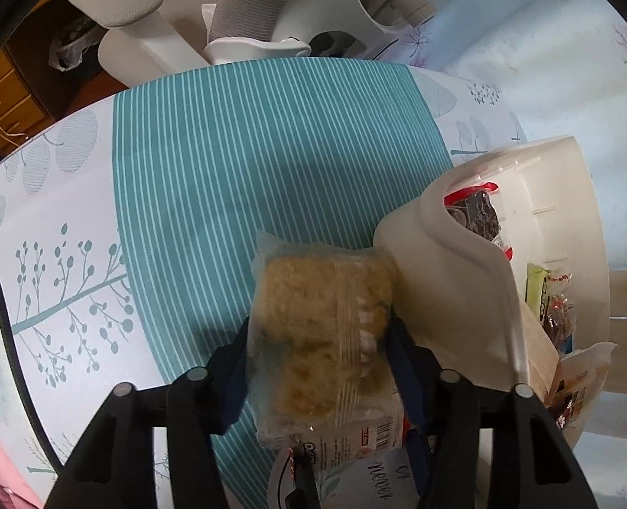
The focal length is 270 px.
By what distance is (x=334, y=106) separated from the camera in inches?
5.73

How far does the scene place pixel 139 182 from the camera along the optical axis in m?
0.107

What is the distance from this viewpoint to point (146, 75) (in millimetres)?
165

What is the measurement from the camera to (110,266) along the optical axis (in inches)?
3.92

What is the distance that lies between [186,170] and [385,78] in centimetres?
15.4

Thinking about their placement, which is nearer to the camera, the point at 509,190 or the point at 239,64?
the point at 239,64

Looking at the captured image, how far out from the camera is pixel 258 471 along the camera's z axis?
4.25 inches

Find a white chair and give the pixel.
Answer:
(244, 20)

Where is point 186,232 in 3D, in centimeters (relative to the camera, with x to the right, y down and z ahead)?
(-5.9, -1.0, 11.3)

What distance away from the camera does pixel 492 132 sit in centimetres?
20.9

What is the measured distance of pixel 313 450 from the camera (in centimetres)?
9.2

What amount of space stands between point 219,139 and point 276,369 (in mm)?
113

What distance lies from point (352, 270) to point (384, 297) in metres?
0.018

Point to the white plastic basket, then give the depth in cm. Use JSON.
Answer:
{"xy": [448, 275], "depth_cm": 8.8}

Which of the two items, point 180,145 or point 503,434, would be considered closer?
point 503,434

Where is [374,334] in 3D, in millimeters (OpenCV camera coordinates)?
(25, 32, 103)

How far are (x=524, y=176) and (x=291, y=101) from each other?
0.781 feet

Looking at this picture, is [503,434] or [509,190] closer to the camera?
[503,434]

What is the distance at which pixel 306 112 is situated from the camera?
13.9 centimetres
